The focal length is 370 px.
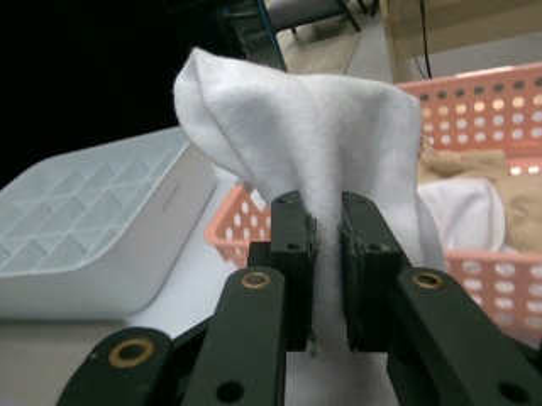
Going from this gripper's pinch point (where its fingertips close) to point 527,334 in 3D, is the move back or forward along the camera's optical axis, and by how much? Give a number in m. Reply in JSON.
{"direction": "forward", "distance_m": 0.093}

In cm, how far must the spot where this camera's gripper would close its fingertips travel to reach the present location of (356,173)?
2.0

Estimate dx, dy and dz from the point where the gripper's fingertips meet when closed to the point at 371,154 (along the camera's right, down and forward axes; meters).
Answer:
(0.018, -0.022, 0.006)

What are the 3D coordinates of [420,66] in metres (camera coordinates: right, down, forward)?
(0.611, -0.556, 1.462)

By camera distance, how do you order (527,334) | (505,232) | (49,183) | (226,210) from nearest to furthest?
(527,334) < (505,232) < (226,210) < (49,183)

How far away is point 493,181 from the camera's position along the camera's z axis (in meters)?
0.291

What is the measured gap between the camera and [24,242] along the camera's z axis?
1.436 ft

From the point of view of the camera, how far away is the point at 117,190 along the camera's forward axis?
469 mm

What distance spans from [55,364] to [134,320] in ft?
0.260

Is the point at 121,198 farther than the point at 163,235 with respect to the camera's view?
Yes

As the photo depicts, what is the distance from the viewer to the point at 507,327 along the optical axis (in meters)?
0.207

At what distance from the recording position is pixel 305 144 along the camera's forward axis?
9.6 cm

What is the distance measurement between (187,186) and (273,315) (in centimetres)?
37.5

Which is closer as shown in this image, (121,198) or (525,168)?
(525,168)

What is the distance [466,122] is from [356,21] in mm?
3332

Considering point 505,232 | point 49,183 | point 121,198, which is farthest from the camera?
point 49,183

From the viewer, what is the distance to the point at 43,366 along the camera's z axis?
1.138ft

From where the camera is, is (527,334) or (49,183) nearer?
(527,334)

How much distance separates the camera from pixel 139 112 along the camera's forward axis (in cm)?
152.9

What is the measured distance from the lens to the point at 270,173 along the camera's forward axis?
10.6 centimetres

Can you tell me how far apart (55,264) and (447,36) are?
144.4cm

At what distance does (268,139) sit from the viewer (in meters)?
0.100

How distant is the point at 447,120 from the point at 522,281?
20.3cm

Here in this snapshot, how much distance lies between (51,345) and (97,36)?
52.27 inches

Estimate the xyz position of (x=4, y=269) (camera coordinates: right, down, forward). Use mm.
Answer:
(-291, 73, 416)

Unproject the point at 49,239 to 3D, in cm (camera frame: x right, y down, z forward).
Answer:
(-25.0, 4.1, 43.0)

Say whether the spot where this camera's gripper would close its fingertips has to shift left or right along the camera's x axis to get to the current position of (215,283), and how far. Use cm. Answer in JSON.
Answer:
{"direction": "left", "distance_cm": 6.6}
